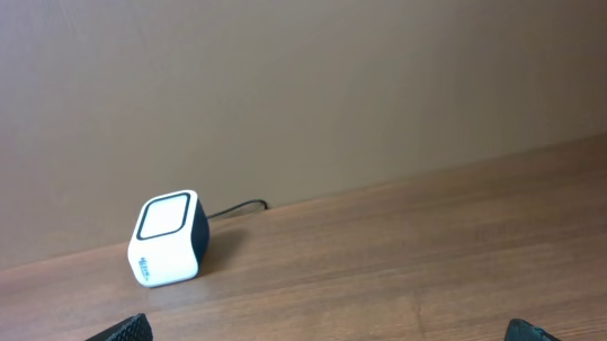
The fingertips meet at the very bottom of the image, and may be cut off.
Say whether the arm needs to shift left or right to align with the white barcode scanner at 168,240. Left.
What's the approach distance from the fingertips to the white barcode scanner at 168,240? 341 mm.
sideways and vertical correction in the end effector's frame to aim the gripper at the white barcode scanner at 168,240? Left: 211 mm / down: 174 mm.
